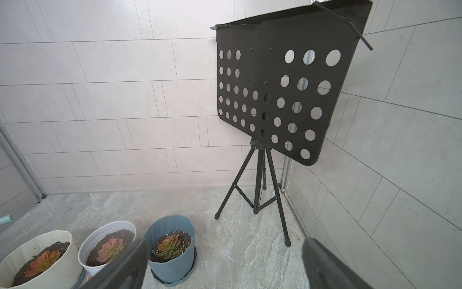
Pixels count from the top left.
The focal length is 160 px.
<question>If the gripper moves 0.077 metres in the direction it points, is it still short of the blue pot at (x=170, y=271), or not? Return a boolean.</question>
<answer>True</answer>
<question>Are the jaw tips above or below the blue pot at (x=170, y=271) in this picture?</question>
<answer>Above</answer>
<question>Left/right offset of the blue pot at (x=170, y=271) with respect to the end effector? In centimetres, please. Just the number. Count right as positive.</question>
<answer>-13.7</answer>
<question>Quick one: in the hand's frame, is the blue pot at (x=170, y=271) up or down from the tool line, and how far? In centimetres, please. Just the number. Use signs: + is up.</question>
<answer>-34.3</answer>
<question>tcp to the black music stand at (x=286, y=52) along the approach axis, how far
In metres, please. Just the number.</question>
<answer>0.327</answer>
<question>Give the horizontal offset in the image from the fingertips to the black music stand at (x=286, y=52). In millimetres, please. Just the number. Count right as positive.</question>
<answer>126</answer>
